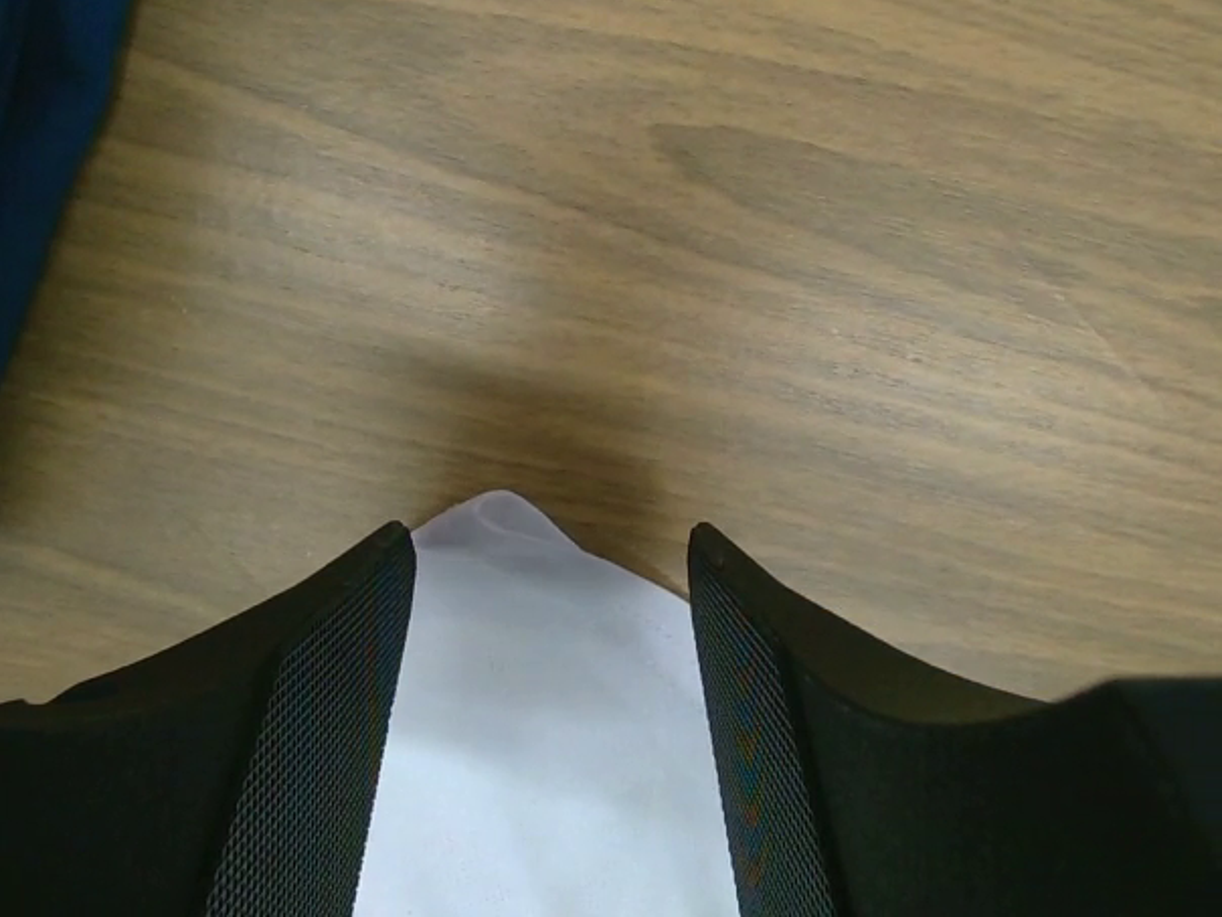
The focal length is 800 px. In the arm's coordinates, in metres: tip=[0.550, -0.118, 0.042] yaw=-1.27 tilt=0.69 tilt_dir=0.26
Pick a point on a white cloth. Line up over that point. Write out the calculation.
White cloth: at (549, 786)
Going straight down, the gripper lands at: (546, 515)
Error right in the image ≈ 0.000 m
Error up in the image ≈ -0.065 m
Image right, in the arm's axes = (cos(yaw), sin(yaw)) = (cos(-1.27), sin(-1.27)) = (0.296, -0.955)
Image up, in the arm's axes = (-sin(yaw), cos(yaw)) = (0.955, 0.296)
Move = error right × image right + error up × image up = 0.000 × (0.296, -0.955) + (-0.065) × (0.955, 0.296) = (-0.062, -0.019) m
Goal = tip + move = (0.550, -0.118) + (-0.062, -0.019) = (0.488, -0.137) m
Length of the move = √((-0.062)² + (-0.019)²) = 0.065 m
Lined up before the move (within 0.02 m)? 0.065 ≥ 0.02, so no
